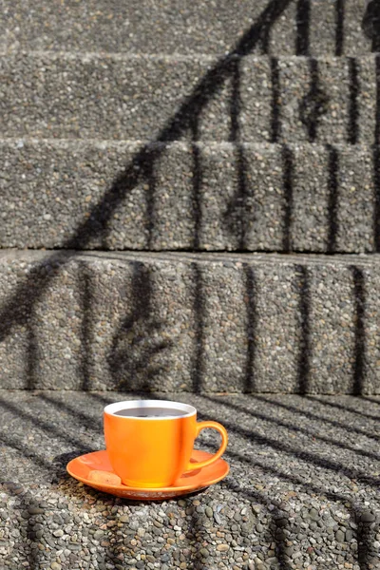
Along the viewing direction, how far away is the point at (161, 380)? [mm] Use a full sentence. The estimated depth of the point at (161, 380) from the camera is 1452 mm.
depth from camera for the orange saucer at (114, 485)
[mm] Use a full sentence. The range from the camera to the orange saucer at (114, 485) is 974 mm.
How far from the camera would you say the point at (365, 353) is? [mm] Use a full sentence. The distance from the camera to the point at (365, 353) is 1441 mm.
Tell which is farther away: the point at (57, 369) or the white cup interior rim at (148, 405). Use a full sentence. Checking the point at (57, 369) against the white cup interior rim at (148, 405), the farther from the camera turns out to be the point at (57, 369).
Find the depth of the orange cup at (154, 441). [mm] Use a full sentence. The orange cup at (154, 441) appears at a camera distance of 964 mm.
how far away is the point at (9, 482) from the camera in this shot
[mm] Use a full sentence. The point at (9, 482) appears at a camera distance of 1040 mm.
